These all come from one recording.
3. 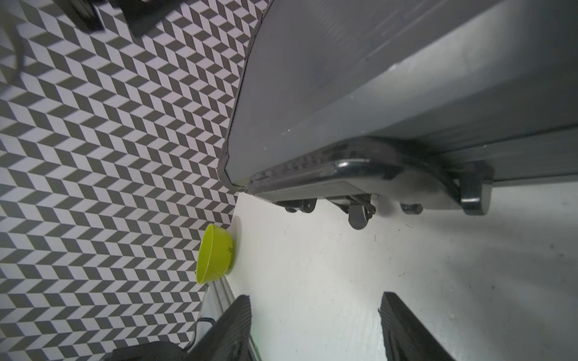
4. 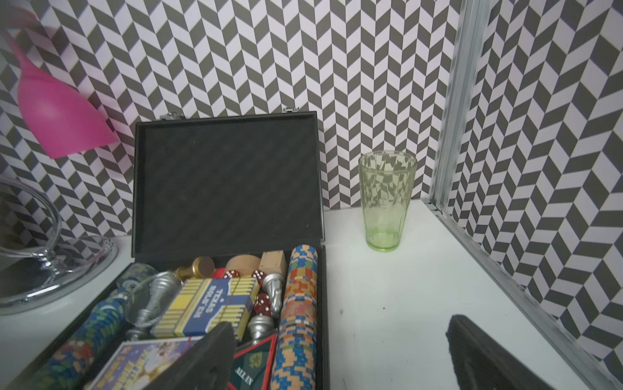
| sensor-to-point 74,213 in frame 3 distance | 39.6 cm |
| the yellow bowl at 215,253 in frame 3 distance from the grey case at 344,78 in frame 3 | 38.3 cm |
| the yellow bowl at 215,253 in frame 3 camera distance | 38.4 cm |
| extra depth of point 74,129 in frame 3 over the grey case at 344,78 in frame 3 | 30.2 cm |
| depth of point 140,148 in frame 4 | 35.7 cm |
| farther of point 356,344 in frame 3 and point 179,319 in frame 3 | Point 179,319 in frame 3 |
